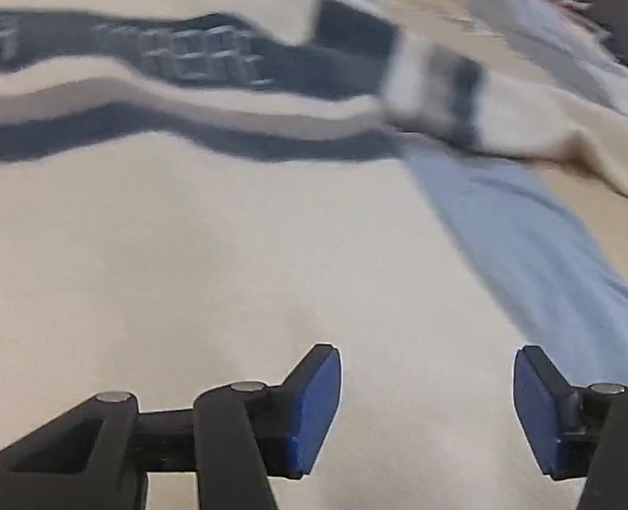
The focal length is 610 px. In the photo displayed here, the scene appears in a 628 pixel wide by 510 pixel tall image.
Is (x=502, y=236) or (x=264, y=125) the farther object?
(x=502, y=236)

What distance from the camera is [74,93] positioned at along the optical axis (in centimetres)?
32.3

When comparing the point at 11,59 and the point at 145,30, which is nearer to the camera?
the point at 11,59

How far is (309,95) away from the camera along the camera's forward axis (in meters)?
0.444

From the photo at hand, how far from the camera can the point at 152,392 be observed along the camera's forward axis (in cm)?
23.7

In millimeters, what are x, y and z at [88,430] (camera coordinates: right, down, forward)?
(-38, 28, 95)

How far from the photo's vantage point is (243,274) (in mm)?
298

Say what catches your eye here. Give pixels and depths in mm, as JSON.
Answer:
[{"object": "large cream sweater", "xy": [101, 260], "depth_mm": 271}]

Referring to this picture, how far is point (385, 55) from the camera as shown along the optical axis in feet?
1.817

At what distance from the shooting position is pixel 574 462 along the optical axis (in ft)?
0.328

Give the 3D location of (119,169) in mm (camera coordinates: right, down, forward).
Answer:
(-99, -41, 303)

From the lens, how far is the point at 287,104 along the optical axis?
405mm

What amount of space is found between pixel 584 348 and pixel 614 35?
1600 mm

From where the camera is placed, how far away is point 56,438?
3.55 inches

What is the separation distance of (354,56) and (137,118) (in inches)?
10.41

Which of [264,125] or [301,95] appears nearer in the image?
[264,125]

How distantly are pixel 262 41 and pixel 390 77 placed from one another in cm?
12.8

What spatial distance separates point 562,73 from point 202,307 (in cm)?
79.0
